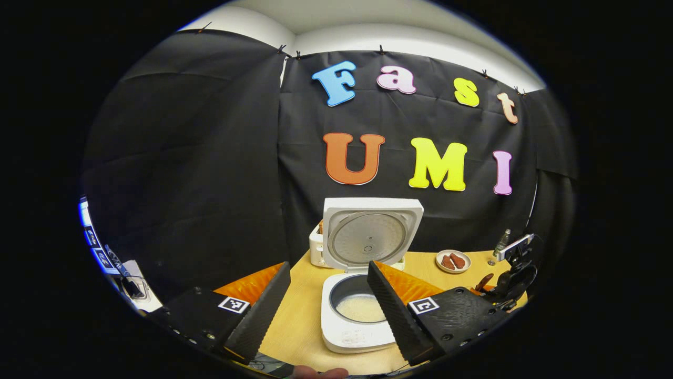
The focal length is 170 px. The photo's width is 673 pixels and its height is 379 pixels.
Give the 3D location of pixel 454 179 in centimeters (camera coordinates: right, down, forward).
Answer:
(63.5, -8.3, 73.7)

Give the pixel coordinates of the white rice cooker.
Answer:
(344, 337)

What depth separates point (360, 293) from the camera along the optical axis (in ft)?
1.330

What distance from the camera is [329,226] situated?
0.349m

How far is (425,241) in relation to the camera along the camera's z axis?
806 mm

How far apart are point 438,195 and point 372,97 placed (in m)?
0.694

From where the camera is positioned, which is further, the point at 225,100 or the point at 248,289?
the point at 225,100

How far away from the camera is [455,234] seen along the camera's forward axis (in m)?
0.751

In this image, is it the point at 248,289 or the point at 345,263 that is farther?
the point at 345,263

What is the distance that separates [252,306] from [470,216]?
40.62 inches

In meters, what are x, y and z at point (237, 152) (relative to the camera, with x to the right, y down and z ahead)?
(-0.438, -0.201, 0.633)

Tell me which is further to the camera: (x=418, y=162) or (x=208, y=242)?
(x=418, y=162)

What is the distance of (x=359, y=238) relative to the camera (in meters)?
0.378

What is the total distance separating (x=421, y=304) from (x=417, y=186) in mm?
832

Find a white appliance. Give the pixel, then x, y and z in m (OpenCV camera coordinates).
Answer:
(316, 247), at (-0.071, 0.228, 0.584)

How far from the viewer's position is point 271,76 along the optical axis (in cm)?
69.0

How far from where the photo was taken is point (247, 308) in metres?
0.060

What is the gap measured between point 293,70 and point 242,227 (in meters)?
1.097

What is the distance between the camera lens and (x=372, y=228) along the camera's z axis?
36.5cm
